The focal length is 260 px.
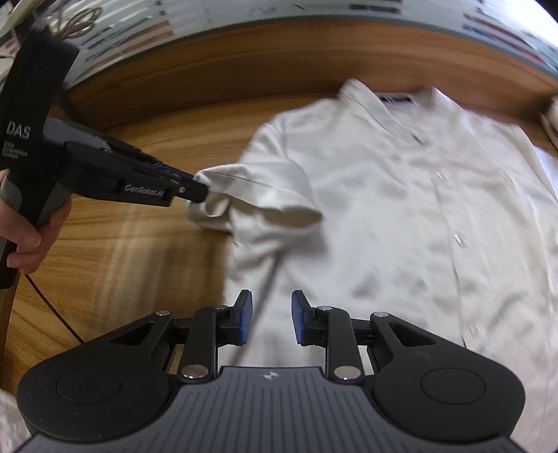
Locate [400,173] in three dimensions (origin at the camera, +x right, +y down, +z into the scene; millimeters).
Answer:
(143, -67, 253)

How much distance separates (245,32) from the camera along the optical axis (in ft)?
0.978

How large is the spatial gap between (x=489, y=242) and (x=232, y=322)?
26.6cm

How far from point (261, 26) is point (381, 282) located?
1.209 feet

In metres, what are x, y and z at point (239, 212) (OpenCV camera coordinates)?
(-0.027, -0.019, 0.228)

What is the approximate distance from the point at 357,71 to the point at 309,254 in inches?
12.30

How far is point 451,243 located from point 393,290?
0.081 metres

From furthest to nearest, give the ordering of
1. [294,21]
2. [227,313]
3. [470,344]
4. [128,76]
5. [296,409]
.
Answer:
[128,76] > [294,21] > [470,344] > [227,313] > [296,409]

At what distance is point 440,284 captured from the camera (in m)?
0.190

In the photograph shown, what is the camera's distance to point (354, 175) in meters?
0.260

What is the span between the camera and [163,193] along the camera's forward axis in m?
0.172

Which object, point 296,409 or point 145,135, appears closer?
point 296,409

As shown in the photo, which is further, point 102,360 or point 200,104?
point 200,104

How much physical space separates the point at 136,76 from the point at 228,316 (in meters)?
0.460

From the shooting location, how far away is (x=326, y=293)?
0.676ft

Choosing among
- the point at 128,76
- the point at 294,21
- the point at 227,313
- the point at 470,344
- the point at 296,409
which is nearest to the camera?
the point at 296,409

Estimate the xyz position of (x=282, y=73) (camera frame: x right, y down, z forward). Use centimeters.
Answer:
(2.0, -25.4, 35.3)

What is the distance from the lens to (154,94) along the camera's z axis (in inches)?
15.23

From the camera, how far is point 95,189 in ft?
0.417

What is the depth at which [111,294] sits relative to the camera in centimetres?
24.3

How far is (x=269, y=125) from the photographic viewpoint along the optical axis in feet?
0.988

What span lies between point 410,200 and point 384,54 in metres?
0.257

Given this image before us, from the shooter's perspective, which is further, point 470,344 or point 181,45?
point 181,45
